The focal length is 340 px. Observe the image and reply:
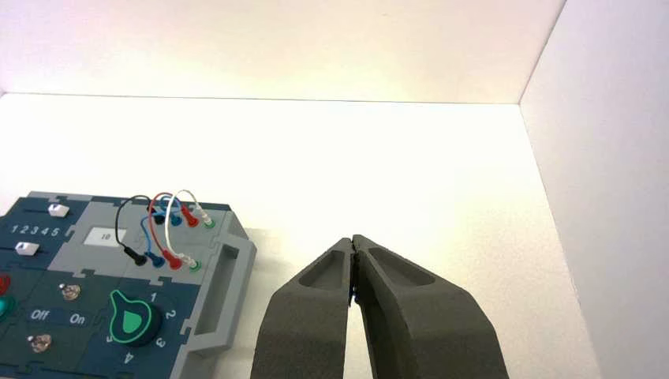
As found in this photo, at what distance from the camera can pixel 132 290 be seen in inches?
14.86

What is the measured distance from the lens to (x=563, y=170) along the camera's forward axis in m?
0.487

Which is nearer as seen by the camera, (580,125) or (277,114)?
(580,125)

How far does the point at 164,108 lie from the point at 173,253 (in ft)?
1.503

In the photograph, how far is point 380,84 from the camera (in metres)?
0.639

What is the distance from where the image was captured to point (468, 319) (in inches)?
2.88

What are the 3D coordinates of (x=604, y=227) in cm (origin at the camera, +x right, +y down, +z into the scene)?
(32.3, 4.7, 39.5)

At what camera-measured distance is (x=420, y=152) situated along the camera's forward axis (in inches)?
23.51

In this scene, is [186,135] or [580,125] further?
[186,135]

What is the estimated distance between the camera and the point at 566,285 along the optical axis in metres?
0.440

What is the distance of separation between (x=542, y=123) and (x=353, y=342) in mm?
463

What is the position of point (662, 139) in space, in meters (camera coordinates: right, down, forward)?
(0.320, -0.047, 0.324)

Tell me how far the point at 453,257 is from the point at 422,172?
6.19 inches

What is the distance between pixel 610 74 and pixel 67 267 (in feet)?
2.263

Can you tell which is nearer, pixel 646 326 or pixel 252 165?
pixel 646 326

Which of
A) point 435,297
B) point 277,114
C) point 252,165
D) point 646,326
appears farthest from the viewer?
point 277,114

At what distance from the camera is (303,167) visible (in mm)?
591

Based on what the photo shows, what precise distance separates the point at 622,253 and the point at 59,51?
37.57 inches

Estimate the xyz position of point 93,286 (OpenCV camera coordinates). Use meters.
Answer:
(-0.276, 0.114, 0.384)

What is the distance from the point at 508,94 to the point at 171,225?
622 millimetres

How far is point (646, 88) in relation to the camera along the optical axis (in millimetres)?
344

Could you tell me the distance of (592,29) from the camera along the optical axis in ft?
1.415

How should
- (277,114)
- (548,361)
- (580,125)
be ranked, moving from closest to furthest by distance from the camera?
(548,361) → (580,125) → (277,114)
